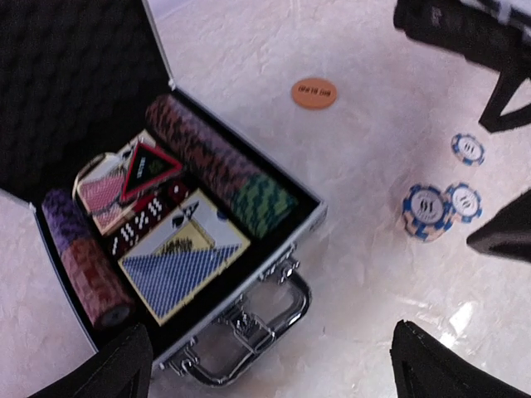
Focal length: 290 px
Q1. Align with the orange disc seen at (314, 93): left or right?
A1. right

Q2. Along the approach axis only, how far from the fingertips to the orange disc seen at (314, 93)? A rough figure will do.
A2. 0.25 meters

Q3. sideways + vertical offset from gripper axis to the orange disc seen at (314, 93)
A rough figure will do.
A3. right by 0.05 meters and up by 0.06 meters

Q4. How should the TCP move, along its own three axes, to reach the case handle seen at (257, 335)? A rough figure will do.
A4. left by 0.01 meters, down by 0.08 meters and forward by 0.06 meters

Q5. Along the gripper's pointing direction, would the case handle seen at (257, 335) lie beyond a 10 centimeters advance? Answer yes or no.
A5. no

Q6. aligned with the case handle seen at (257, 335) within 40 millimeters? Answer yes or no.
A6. no

